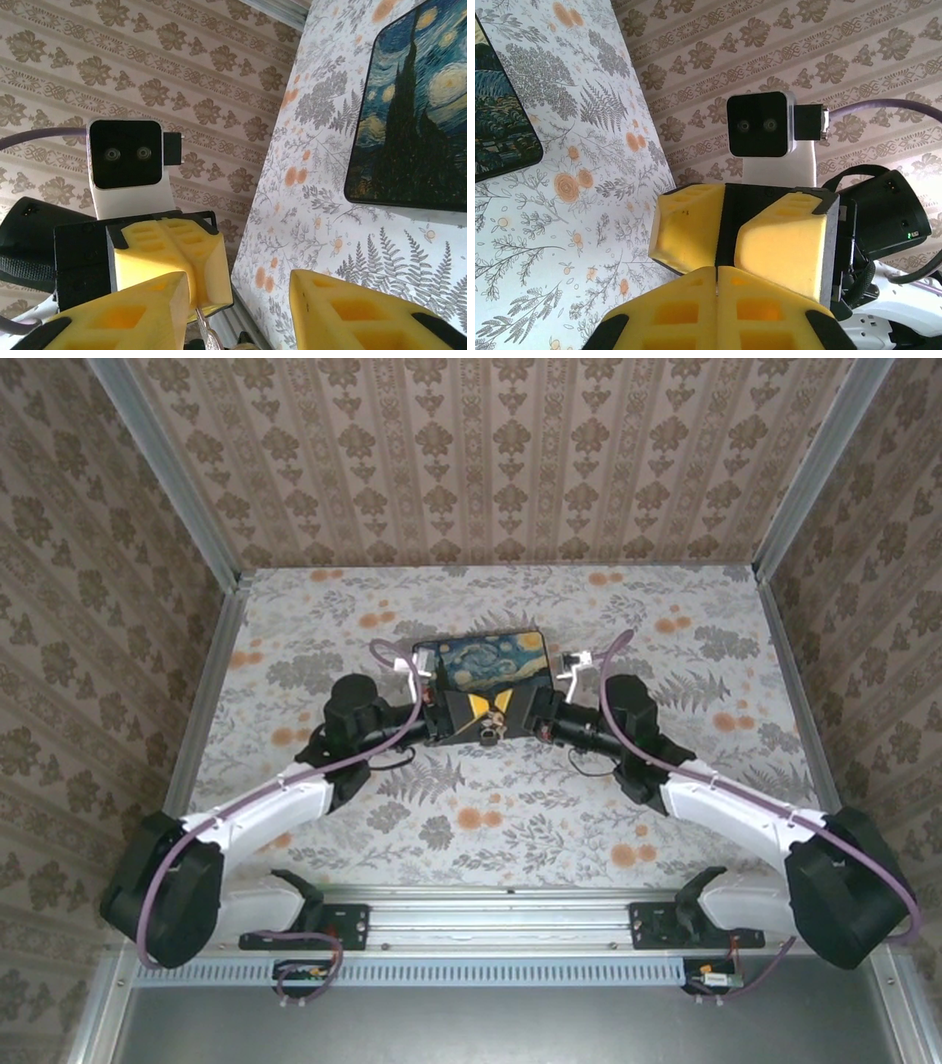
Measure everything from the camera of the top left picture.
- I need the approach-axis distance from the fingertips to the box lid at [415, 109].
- Approximately 14.8 cm.
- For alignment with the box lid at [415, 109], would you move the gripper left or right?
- Right.
